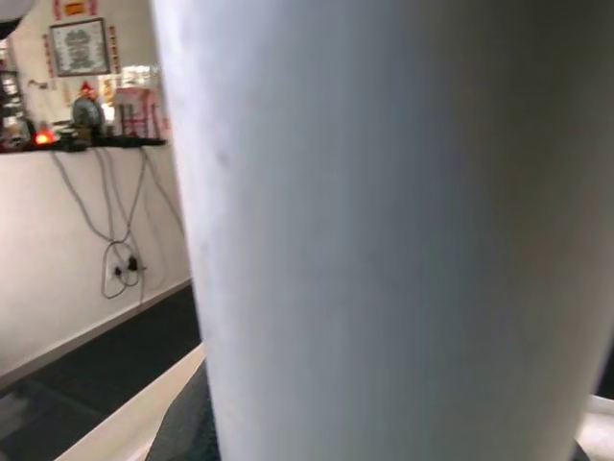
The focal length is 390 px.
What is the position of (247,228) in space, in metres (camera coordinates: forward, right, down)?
(0.054, -0.008, 0.000)

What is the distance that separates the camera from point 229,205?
0.178 ft

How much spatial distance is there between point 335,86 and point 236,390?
0.050 m

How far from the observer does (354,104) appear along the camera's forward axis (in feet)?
0.145

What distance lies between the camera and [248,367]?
0.061m

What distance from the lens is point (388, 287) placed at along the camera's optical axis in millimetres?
50

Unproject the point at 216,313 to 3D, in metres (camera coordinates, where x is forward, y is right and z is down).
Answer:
(0.063, -0.014, 0.014)

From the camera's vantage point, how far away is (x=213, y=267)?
6.0 centimetres

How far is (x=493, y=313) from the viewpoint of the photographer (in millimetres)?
50

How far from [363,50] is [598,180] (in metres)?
0.034

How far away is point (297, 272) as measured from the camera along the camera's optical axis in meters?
0.053

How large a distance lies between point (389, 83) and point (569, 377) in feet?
0.175

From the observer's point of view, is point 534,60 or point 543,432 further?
point 543,432

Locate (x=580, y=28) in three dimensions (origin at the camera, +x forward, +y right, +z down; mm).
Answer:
(40, 29, -21)

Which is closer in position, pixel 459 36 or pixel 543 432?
pixel 459 36

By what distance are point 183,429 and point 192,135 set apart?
1.82 inches

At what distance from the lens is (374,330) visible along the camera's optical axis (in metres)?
0.052

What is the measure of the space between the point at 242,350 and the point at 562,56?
5.7cm

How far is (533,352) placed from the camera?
5.4 cm

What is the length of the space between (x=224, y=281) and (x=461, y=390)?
38 millimetres
